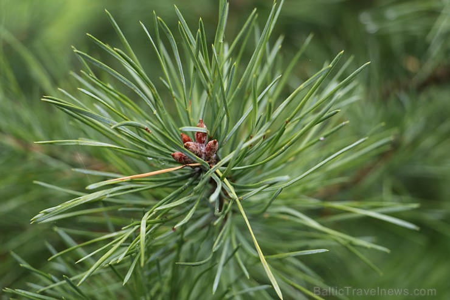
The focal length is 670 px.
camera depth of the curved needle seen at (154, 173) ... 0.237 m.
